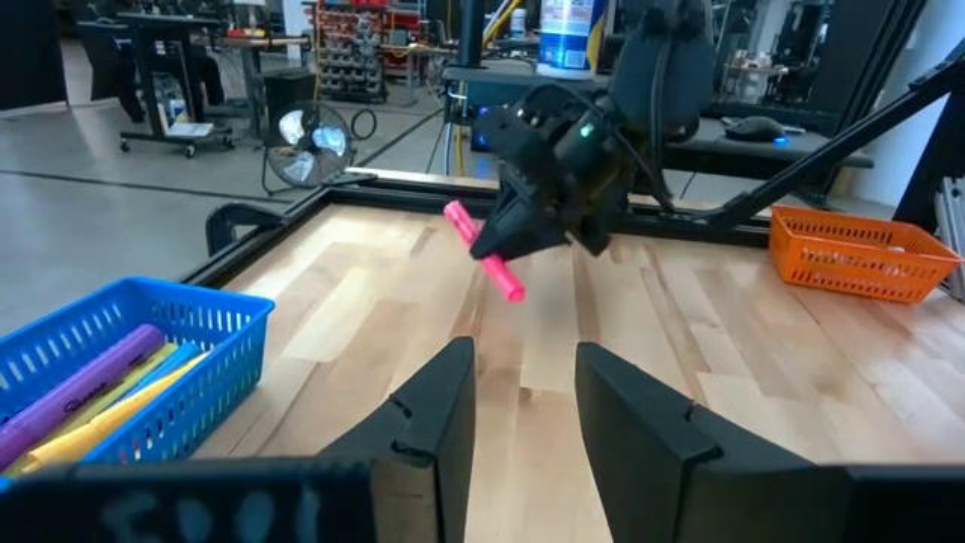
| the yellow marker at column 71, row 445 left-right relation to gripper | left |
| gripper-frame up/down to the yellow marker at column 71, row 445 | down 4.0 inches |
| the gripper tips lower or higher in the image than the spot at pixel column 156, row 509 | higher |
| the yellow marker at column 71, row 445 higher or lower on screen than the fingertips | lower |
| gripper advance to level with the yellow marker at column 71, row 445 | 3.7 inches |
